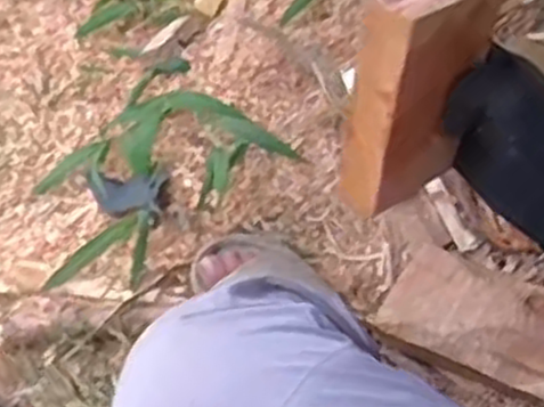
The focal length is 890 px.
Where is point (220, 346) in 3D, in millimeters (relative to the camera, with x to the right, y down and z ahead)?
(-27, 78, 498)

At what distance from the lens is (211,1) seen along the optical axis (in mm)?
1318

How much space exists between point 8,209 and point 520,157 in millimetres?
885

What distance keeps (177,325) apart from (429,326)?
46.9 cm

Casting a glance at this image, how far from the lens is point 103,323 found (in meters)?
1.061

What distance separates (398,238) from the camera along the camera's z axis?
3.438 feet

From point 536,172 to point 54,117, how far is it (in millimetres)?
937

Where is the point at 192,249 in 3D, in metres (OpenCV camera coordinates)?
(-0.095, 0.056, 1.119)

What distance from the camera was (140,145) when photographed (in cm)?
116.3

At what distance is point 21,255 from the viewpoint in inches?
46.40

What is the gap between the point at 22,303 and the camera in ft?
3.675

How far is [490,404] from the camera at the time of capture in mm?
912

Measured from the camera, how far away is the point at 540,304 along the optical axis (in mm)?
904

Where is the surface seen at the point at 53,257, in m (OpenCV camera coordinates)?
(-0.266, 0.066, 1.160)

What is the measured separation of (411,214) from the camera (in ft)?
3.427

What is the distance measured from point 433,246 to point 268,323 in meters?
0.499
